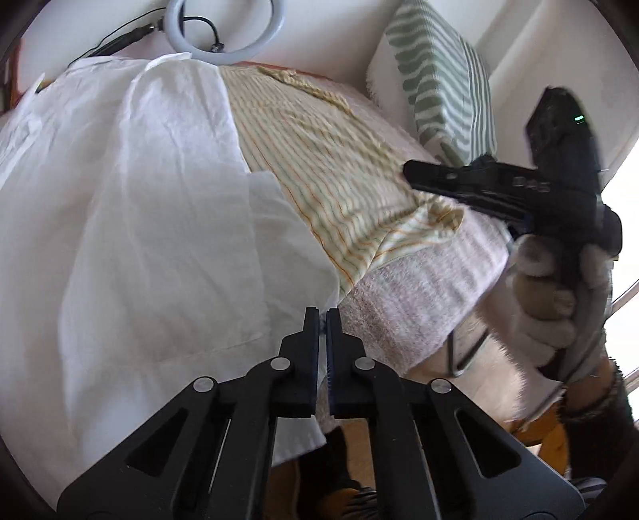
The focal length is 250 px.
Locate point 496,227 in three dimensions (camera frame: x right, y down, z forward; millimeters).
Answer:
(341, -48, 385)

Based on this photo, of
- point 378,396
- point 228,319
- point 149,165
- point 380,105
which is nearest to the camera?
point 378,396

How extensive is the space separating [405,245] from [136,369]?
0.21 m

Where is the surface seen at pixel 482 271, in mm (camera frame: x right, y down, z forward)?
(213, 25, 271)

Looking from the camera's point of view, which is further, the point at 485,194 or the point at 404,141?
the point at 404,141

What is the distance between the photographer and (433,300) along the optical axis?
0.643 feet

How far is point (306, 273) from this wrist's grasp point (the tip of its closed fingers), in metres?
0.03

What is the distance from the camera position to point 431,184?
0.479ft

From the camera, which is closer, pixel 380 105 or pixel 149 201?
pixel 149 201

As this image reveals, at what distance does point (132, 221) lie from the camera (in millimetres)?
114

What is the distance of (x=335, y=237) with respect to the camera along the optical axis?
0.18 metres

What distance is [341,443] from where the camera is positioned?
13.99 inches

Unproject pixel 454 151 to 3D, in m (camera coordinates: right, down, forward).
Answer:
(0.300, -0.224, 0.456)

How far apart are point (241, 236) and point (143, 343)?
0.08 m

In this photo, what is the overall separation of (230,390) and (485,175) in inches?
6.59

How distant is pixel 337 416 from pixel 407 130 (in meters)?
0.62

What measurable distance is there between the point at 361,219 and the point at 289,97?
252 millimetres

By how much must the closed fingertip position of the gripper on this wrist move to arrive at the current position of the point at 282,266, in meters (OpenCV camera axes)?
(-0.021, -0.027, 0.010)

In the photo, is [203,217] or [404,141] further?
[404,141]

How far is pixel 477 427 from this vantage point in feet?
0.15

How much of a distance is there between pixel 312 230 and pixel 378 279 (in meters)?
0.06

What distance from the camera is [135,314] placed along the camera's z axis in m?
0.09

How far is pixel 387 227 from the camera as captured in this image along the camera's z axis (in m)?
0.21

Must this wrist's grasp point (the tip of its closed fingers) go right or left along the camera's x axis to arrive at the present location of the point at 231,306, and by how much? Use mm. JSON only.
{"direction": "left", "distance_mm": 45}

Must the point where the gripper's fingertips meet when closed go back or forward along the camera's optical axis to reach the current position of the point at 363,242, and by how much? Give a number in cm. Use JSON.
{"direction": "forward", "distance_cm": 5.8}

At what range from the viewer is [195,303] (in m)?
0.11

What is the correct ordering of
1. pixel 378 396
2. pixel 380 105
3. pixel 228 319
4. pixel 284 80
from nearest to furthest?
1. pixel 378 396
2. pixel 228 319
3. pixel 284 80
4. pixel 380 105
